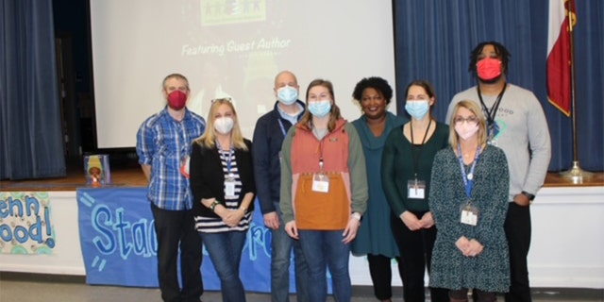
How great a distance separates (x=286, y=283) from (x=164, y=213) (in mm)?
838

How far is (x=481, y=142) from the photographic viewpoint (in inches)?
92.1

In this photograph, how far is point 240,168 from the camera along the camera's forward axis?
279cm

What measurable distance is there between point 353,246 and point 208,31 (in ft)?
9.43

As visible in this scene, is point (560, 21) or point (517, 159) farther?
point (560, 21)

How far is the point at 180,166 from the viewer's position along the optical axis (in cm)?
306

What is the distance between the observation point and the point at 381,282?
284cm

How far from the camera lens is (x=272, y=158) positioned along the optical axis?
9.15ft

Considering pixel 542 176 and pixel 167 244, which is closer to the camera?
pixel 542 176

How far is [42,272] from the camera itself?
13.6 ft

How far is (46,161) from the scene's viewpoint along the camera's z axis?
5047mm

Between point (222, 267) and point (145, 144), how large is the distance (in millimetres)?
901

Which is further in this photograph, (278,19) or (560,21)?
(278,19)

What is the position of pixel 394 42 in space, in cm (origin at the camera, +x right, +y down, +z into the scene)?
(76, -88, 420)

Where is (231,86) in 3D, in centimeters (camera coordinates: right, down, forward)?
(-66, -61, 482)

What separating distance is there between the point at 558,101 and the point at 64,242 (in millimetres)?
3925

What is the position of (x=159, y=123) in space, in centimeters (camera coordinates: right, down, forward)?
(-84, -17, 306)

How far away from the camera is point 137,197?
377 centimetres

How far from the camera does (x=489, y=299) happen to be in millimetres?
2379

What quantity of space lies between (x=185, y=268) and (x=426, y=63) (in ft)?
7.93

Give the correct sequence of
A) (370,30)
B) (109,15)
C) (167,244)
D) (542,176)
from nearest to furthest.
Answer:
(542,176) → (167,244) → (370,30) → (109,15)

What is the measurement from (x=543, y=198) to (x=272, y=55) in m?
2.56

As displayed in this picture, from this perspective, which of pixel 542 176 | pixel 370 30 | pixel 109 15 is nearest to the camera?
pixel 542 176
